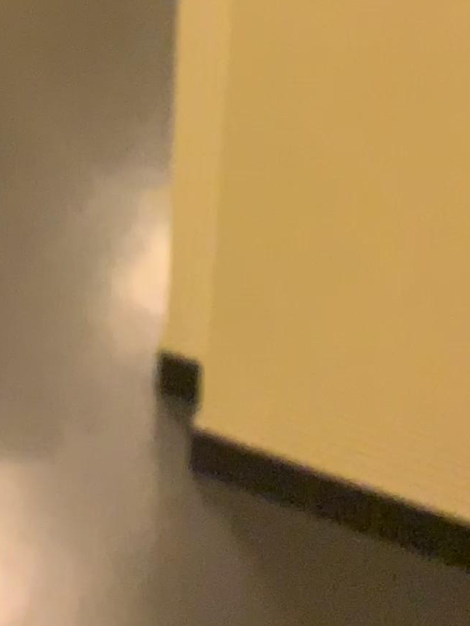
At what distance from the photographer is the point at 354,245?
1522mm

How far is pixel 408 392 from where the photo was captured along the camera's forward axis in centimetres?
163

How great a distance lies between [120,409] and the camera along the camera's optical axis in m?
2.01

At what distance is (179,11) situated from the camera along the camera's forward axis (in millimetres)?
1546

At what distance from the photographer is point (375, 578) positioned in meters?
1.77

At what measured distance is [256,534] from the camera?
5.97 feet

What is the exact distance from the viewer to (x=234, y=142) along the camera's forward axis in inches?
59.2

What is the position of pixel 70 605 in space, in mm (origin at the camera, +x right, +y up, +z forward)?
(-230, -404, 1696)

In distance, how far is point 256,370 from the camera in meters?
1.71

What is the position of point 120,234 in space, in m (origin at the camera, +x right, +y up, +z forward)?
(-0.23, 0.16, 2.41)

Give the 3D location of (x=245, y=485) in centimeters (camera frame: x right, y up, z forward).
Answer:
(1, -26, 185)

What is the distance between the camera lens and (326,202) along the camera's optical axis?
1.50m
